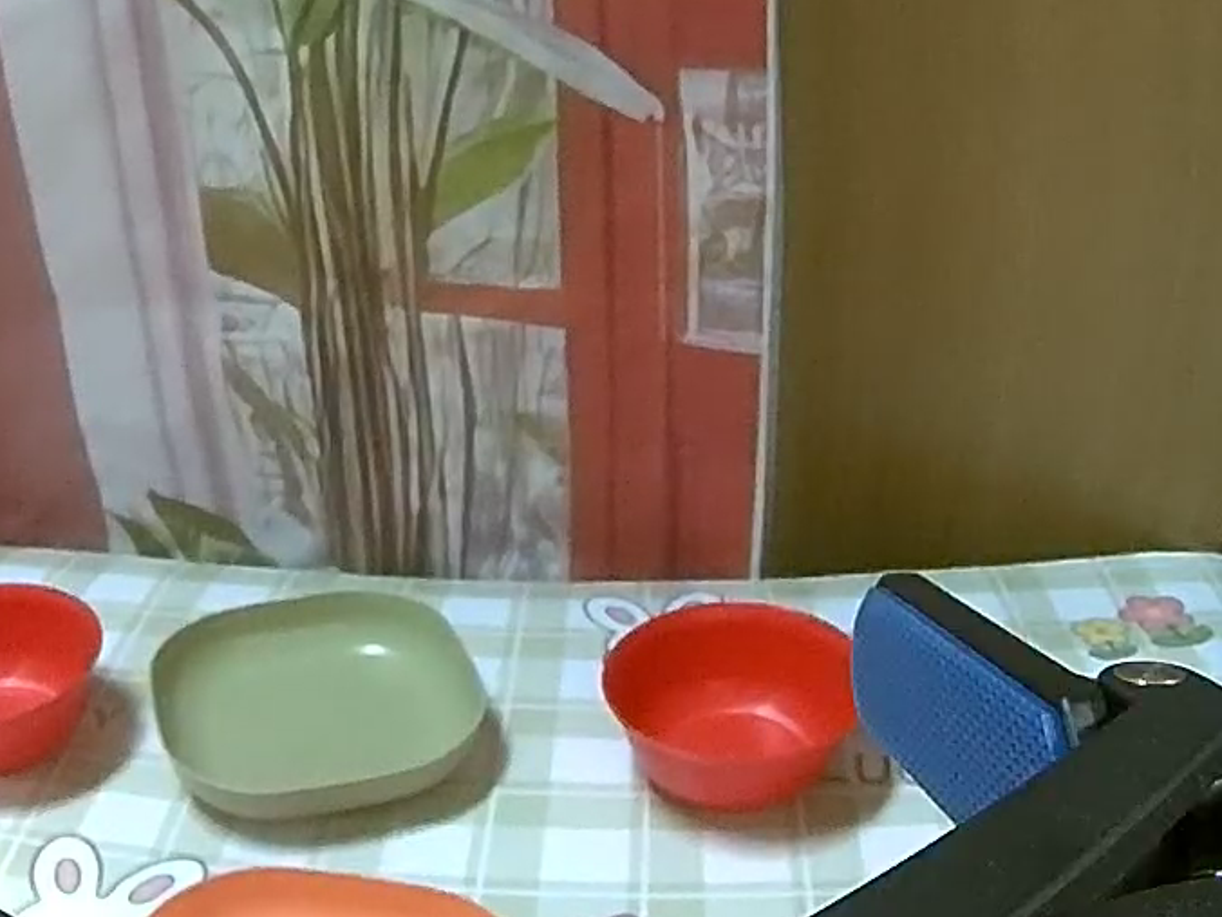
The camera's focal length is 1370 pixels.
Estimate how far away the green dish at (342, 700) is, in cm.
63.7
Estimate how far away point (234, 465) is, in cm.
78.6
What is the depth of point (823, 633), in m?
0.580
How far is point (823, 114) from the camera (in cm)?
66.9
